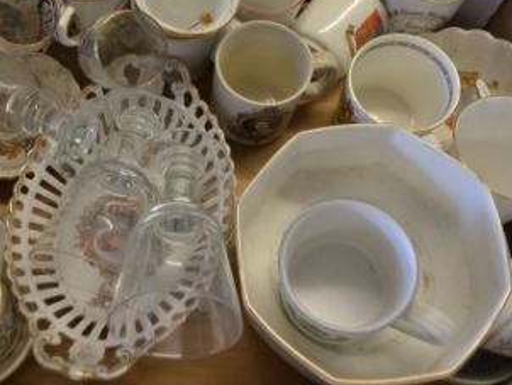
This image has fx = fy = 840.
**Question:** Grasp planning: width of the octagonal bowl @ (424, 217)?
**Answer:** 19.6 centimetres

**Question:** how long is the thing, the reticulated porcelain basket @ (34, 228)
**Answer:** 22.0 centimetres

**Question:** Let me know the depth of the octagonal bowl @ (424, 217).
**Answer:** 62.3 centimetres

